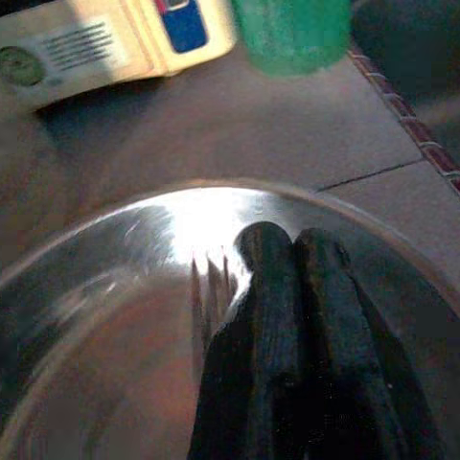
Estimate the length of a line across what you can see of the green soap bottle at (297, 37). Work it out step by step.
True size ≈ 6.2 cm
Edge pixels: (241, 37), (349, 37)
Apparent size = 349 − 241 = 108 px
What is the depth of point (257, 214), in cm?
13.9
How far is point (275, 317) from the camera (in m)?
0.065
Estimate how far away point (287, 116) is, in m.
0.197
